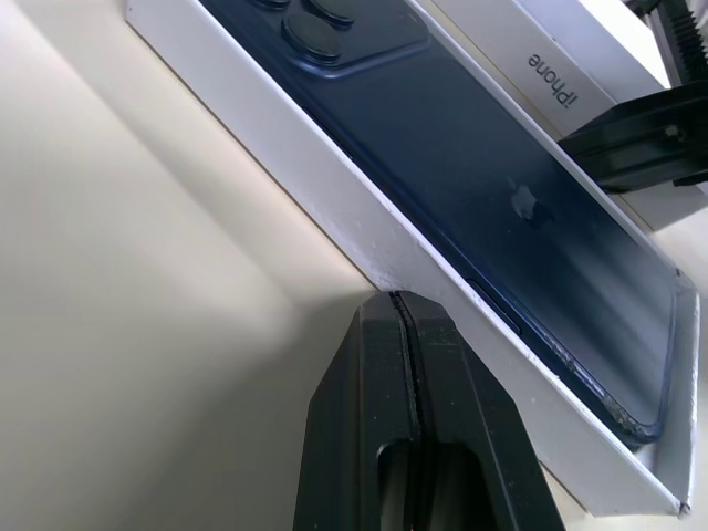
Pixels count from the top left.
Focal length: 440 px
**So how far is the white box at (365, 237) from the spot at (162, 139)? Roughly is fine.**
5 centimetres

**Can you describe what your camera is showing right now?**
A dark blue phone lies face down in an open white box on a pale surface, with another white box part beside it and black grippers in view.

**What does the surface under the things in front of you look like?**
A plain, smooth, off-white surface

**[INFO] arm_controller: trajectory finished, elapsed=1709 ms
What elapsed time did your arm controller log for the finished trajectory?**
The logged elapsed time was 1709 ms.

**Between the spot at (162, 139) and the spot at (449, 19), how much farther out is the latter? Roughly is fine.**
14 centimetres

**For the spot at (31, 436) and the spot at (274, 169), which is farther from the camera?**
the spot at (274, 169)

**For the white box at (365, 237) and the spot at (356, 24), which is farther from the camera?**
the spot at (356, 24)

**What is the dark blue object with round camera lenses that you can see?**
An iPhone

